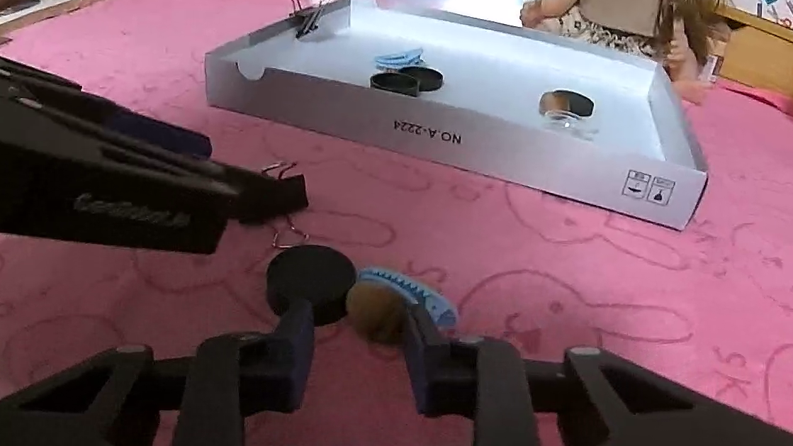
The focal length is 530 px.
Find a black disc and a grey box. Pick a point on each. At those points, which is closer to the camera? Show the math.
Black disc: pixel (318, 276), depth ≈ 19.0 cm
Grey box: pixel (637, 161), depth ≈ 23.5 cm
Comparison: 19.0 < 23.5
Closer: black disc
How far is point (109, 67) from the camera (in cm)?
39.6
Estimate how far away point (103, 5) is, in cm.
59.5
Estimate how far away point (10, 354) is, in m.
0.156
